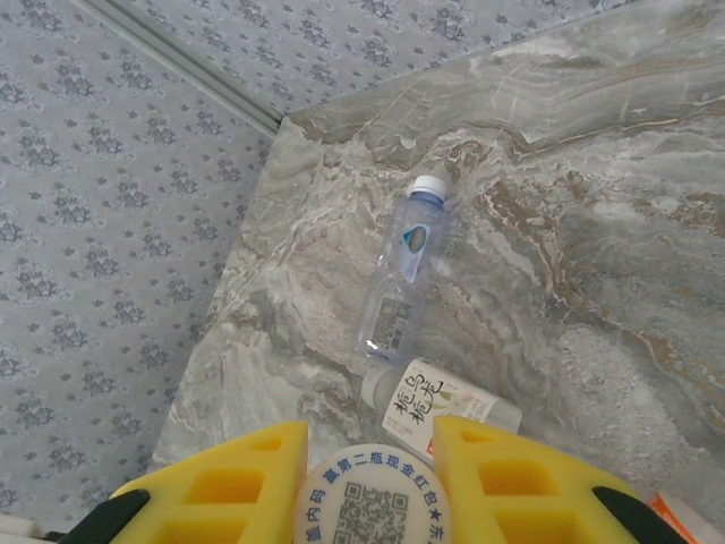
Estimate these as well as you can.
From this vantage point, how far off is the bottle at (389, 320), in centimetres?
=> Estimated at 38.1 centimetres.
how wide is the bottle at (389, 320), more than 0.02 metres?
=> Yep
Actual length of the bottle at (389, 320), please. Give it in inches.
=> It's 7.0 inches long.
